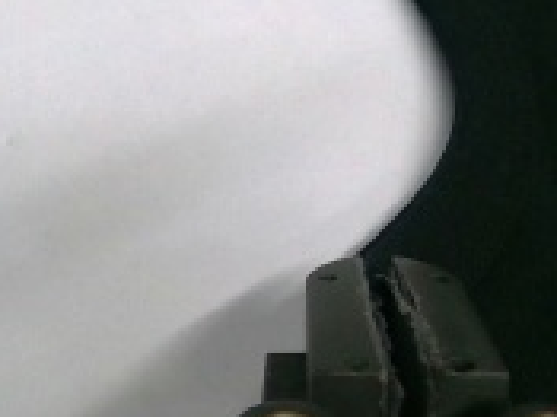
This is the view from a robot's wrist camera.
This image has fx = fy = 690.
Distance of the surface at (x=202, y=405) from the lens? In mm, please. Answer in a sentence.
It's 105 millimeters away.
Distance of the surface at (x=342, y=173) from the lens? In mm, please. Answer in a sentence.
It's 134 millimeters away.
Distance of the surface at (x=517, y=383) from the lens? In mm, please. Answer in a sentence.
It's 97 millimeters away.
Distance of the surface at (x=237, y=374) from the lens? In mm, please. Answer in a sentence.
It's 109 millimeters away.
